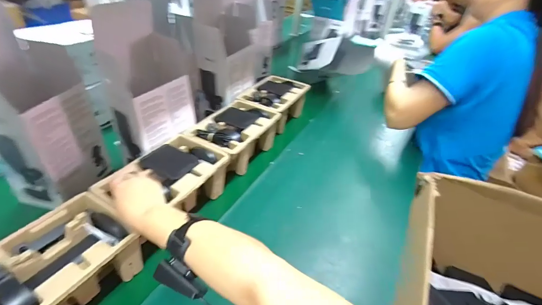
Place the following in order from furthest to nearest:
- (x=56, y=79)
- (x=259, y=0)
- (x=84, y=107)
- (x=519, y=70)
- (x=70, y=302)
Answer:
(x=259, y=0) > (x=519, y=70) > (x=56, y=79) > (x=84, y=107) > (x=70, y=302)

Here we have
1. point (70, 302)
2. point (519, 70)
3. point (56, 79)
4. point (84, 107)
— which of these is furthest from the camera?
point (519, 70)

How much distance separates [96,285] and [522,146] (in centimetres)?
267.3

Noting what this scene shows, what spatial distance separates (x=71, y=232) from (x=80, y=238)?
1.7 centimetres

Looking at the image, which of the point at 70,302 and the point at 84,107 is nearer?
the point at 70,302

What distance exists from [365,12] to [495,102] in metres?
1.040

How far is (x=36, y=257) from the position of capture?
1.324ft

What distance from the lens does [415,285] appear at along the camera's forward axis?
0.439 m

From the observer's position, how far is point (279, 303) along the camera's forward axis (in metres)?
0.272

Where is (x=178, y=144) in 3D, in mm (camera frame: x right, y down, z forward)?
(-204, -18, 614)

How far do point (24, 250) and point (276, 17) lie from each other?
146.1 centimetres

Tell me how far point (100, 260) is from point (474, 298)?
82.0 centimetres

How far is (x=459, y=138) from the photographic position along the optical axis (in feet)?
2.555

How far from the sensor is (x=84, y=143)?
586 millimetres

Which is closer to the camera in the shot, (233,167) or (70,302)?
(70,302)

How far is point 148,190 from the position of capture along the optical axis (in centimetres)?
44.2

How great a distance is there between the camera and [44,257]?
0.411 metres

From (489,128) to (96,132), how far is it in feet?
3.172

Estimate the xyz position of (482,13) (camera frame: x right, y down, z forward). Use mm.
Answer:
(588, -388, 803)

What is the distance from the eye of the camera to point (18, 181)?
551 mm

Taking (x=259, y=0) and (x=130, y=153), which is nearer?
(x=130, y=153)

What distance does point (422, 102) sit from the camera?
2.413ft

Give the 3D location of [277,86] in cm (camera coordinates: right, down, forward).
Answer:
(1.8, -21.2, 90.7)
